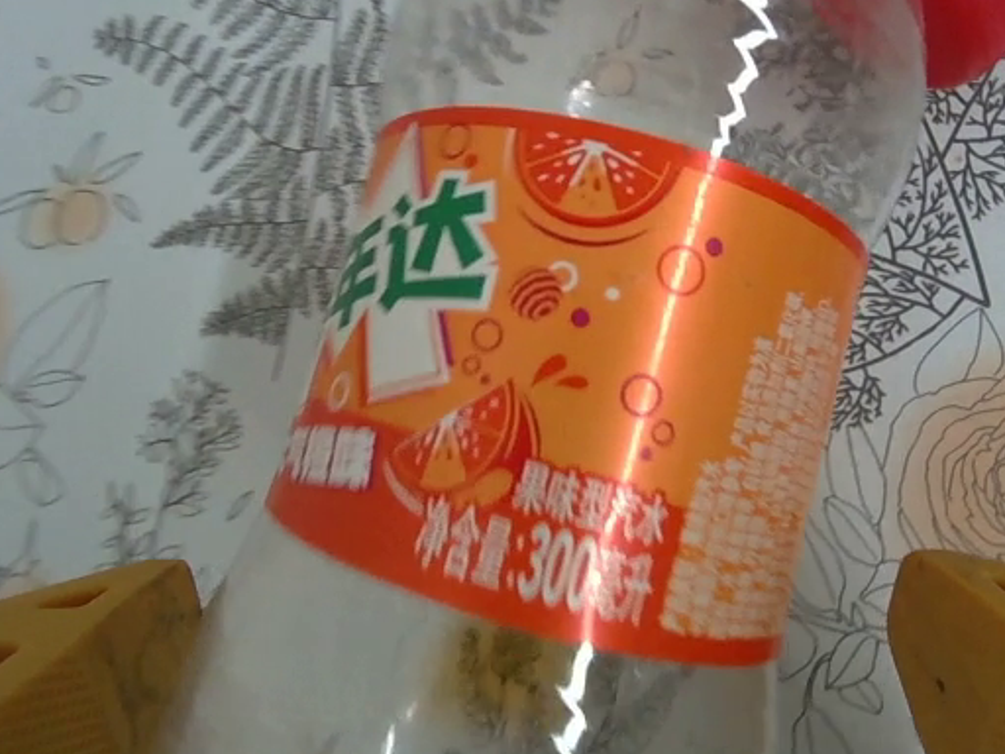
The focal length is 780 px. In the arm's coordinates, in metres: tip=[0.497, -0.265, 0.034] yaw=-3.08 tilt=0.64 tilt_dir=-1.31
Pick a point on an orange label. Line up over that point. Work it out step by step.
Orange label: pixel (566, 415)
Going straight down, the gripper lands at: (545, 596)
Gap right in the image ~ 0.008 m
Gap up in the image ~ 0.021 m
Image right, in the arm's axes = (cos(yaw), sin(yaw)) = (cos(-3.08), sin(-3.08)) = (-0.998, -0.062)
Image up, in the arm's axes = (-sin(yaw), cos(yaw)) = (0.062, -0.998)
Move = gap right * image right + gap up * image up = 0.008 * (-0.998, -0.062) + 0.021 * (0.062, -0.998) = (-0.007, -0.021) m
Goal = tip + move = (0.497, -0.265) + (-0.007, -0.021) = (0.490, -0.286) m
Length of the move = sqrt((-0.007)**2 + (-0.021)**2) = 0.022 m
Lined up before the move (within 0.02 m)? 0.022 >= 0.02, so no
